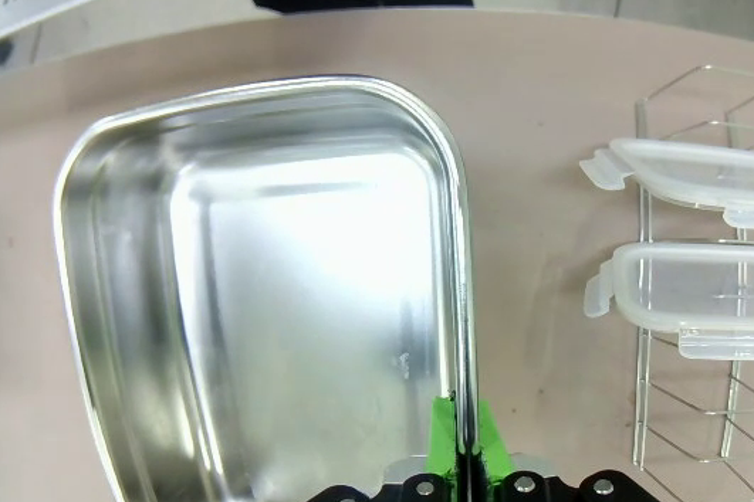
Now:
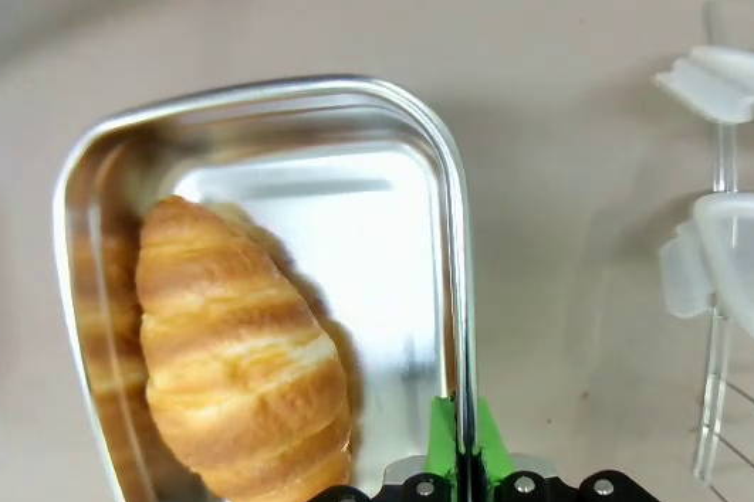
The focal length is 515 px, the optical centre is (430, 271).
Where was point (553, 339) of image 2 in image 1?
[516, 349]
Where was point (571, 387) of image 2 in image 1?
[531, 386]
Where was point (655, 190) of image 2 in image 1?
[590, 242]
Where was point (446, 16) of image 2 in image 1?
[445, 119]
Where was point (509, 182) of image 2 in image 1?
[485, 236]
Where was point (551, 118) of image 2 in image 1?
[516, 192]
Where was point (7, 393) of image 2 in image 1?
[75, 388]
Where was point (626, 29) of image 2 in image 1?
[571, 127]
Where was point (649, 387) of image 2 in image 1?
[591, 388]
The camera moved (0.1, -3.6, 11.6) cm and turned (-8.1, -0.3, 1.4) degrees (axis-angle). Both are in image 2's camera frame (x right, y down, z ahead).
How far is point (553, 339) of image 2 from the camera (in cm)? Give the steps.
Same point in image 1: (516, 349)
Lens distortion: small
Without the rotation = (516, 349) rotated by (8.1, 0.3, -1.4) degrees = (519, 274)
Shift in y = 274 - 339 = -65 px
Pixels from centre = 274 - 271 = 3 px
Depth = (focal length × move down - pixels from centre × move ahead) / shift = (515 × (-3.6) - 3 × 11.6) / (-65) = (-1854 - 34.8) / (-65) = -1888.8 / (-65) = 29.1 cm
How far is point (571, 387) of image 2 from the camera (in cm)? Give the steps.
Same point in image 1: (531, 386)
Lens distortion: small
Without the rotation = (531, 386) rotated by (8.1, 0.3, -1.4) degrees = (534, 309)
Shift in y = 309 - 387 = -78 px
Pixels from centre = 309 - 271 = 38 px
Depth = (focal length × move down - pixels from centre × move ahead) / shift = (515 × (-3.6) - 38 × 11.6) / (-78) = (-1854 - 440.8) / (-78) = -2294.8 / (-78) = 29.4 cm
